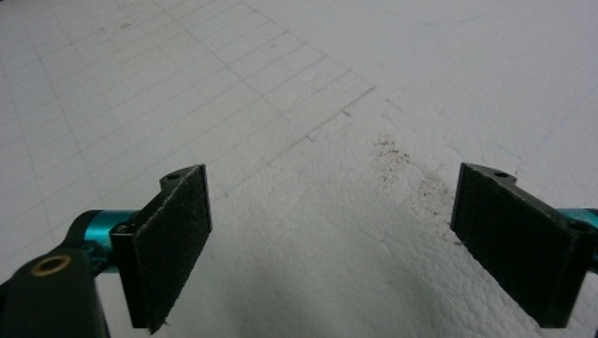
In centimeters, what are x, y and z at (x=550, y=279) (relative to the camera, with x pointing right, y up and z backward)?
(5.3, -2.3, -6.4)

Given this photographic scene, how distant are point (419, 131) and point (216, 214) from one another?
0.100 m

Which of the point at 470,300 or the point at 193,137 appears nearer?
the point at 470,300

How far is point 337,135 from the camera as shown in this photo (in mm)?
149

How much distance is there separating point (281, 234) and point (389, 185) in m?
0.050

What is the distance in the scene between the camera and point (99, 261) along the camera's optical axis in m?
0.064

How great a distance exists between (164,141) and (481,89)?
0.544ft

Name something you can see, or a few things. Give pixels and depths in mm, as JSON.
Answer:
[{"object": "mat", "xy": [318, 71], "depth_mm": 178}]

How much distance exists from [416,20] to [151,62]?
0.175 m

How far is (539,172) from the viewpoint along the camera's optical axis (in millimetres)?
125

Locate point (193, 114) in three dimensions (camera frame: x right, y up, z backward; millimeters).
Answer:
(-58, 30, -170)

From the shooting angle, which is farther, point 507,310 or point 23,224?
point 23,224

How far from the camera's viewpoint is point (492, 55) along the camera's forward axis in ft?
0.547

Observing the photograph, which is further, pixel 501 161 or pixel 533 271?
pixel 501 161

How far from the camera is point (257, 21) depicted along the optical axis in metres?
0.216

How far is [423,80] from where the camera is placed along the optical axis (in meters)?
0.163

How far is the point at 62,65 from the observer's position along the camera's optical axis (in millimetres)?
217

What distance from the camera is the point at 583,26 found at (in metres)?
0.171
